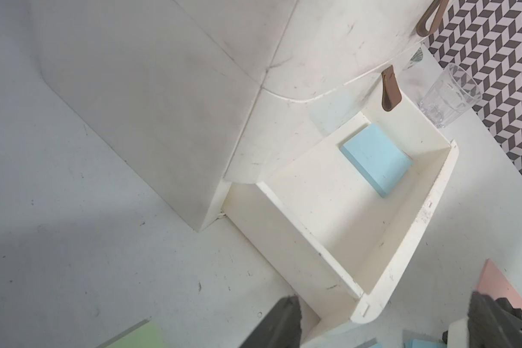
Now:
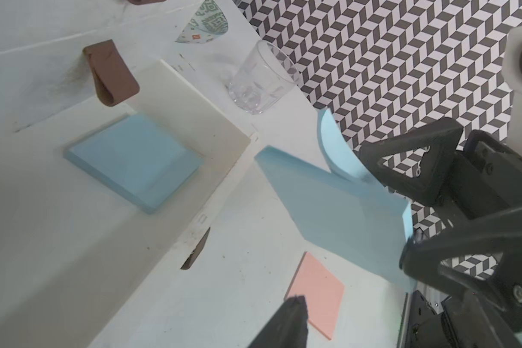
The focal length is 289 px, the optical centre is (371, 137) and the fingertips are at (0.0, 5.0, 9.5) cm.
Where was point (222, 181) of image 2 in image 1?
[437, 177]
